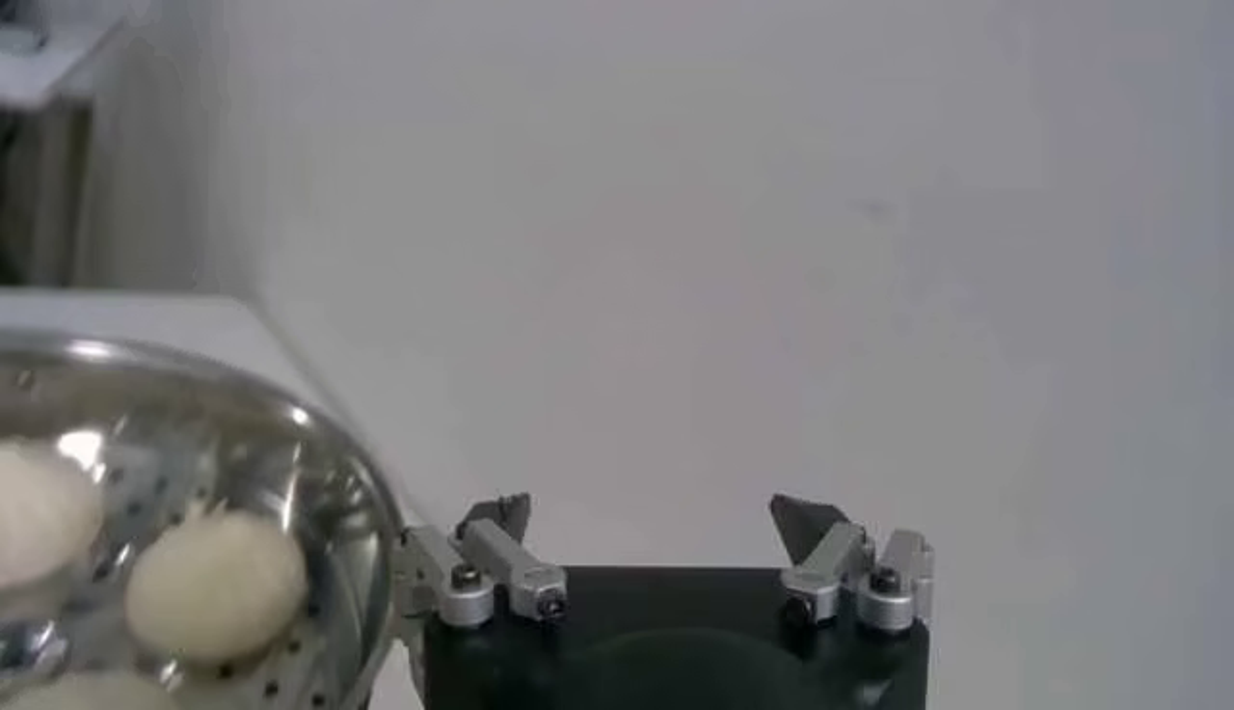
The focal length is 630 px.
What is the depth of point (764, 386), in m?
0.411
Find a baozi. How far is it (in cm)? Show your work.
Position in the image: (218, 581)
Opposite edges: (161, 534), (269, 642)
Span in pixels = √((269 - 161)² + (642 - 534)²) = 153 px
Real span ≈ 8.0 cm
Depth = focal length × real span / span in pixels = 630 × 8.0 / 153 = 32.9 cm
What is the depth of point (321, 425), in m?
0.372
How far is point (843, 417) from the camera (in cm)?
37.8
